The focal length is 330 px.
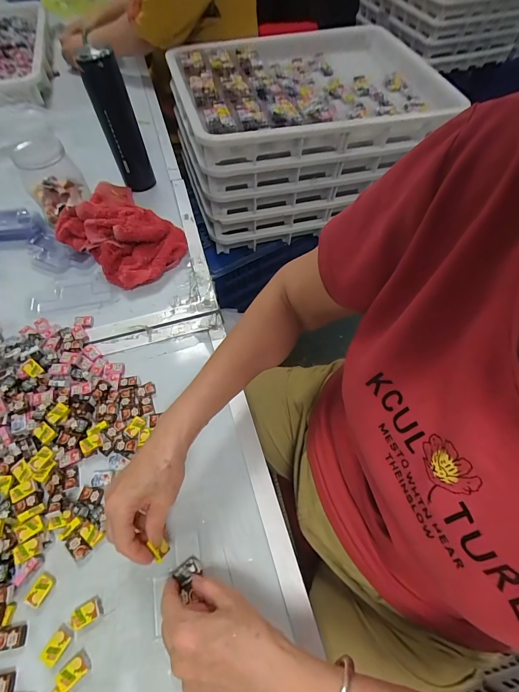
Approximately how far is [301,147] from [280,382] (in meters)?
0.509

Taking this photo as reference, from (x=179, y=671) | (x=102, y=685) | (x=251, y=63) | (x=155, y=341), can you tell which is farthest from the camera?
(x=251, y=63)

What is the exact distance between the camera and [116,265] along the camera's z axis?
53.7cm

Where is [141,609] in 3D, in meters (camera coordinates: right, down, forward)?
(-0.121, 0.271, 0.345)

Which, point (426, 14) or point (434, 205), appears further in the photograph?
point (426, 14)

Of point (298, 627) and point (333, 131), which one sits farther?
point (333, 131)

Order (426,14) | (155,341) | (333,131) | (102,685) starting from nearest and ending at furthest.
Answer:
(102,685), (155,341), (333,131), (426,14)

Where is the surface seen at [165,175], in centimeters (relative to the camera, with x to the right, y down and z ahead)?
(-19.7, -35.7, 69.9)

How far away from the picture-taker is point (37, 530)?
0.370 meters

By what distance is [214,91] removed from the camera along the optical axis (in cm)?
75.4

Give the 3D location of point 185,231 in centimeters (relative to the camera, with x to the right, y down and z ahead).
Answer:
(-13.6, -21.0, 61.4)

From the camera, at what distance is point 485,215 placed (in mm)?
190

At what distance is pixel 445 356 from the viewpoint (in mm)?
220

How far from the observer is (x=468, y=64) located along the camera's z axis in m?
1.484

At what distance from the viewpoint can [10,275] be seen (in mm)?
571

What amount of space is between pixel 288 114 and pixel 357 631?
0.877 m

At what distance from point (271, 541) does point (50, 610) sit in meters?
0.235

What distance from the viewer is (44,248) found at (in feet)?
1.953

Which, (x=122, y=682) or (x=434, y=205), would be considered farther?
(x=122, y=682)

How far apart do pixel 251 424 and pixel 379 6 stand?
2128 millimetres

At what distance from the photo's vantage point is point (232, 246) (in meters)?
0.894

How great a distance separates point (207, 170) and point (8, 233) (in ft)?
1.279

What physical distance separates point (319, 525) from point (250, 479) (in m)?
0.100
